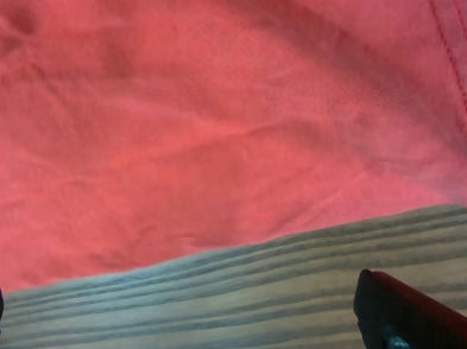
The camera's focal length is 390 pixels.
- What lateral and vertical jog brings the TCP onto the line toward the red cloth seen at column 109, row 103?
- Left 33 mm / up 20 mm.
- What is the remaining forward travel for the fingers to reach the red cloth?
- 84 mm.
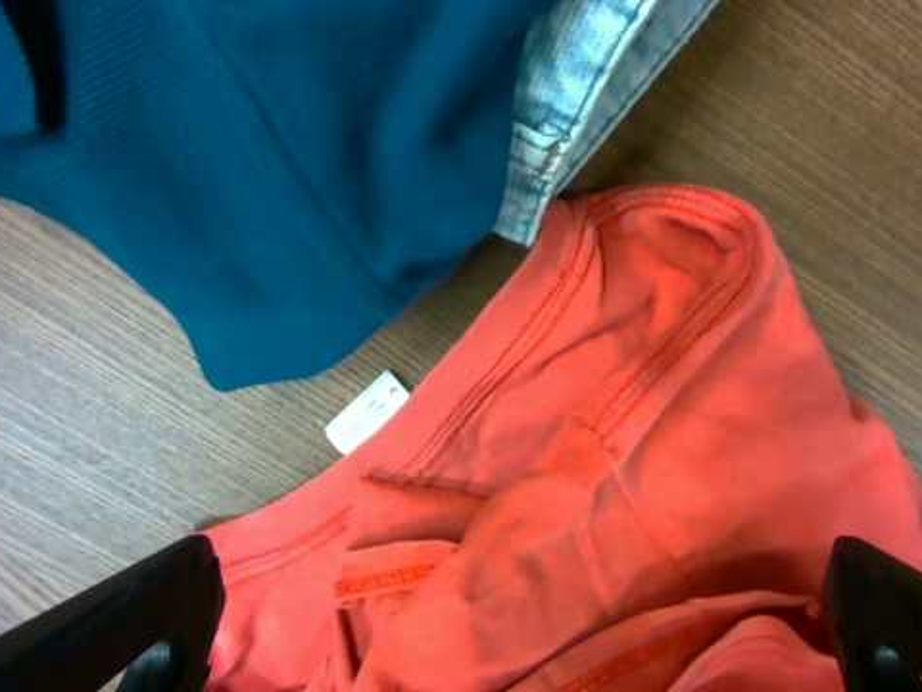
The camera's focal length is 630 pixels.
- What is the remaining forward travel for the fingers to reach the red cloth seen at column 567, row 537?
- 94 mm.
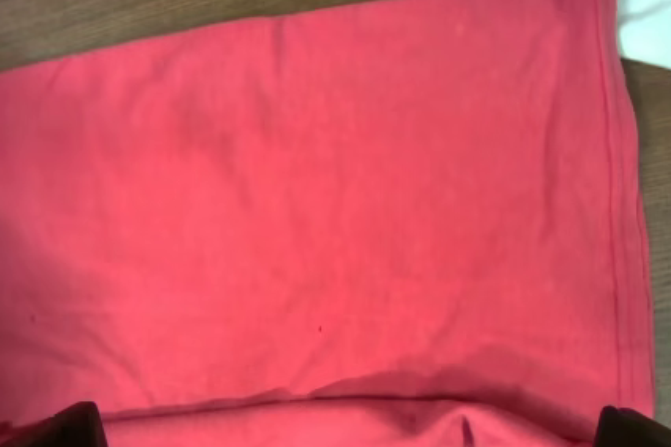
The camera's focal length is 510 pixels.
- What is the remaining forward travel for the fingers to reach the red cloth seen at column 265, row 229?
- 184 mm.
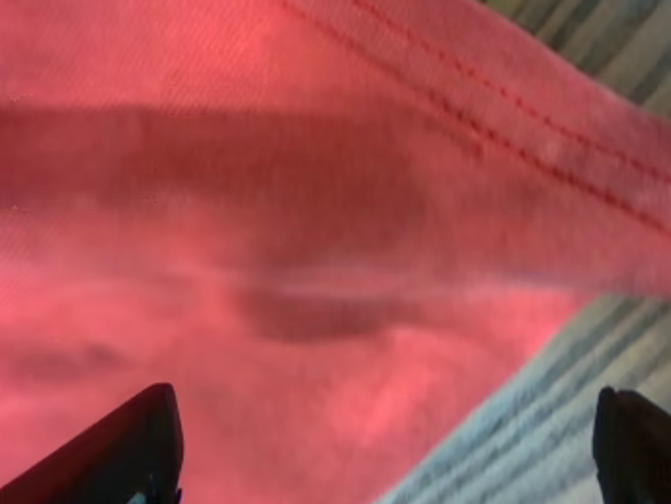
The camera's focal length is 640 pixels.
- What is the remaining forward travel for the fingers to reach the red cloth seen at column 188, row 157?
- 19 mm.
